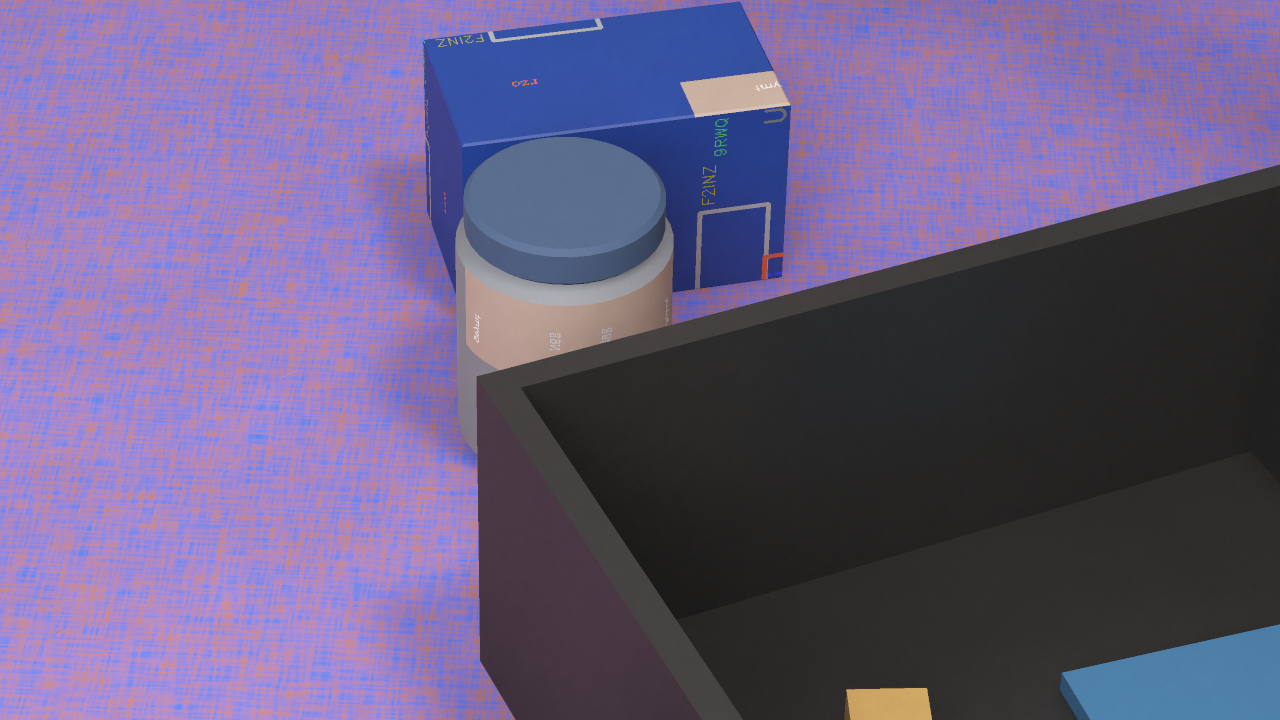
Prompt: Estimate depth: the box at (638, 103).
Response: 1.3 m

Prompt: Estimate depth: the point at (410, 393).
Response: 1.3 m

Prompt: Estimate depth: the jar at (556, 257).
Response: 1.2 m

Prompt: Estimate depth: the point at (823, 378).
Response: 1.2 m

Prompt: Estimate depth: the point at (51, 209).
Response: 1.4 m

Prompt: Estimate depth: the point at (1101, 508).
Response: 1.3 m

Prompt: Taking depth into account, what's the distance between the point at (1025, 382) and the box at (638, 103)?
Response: 0.2 m

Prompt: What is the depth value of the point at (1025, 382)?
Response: 1.2 m

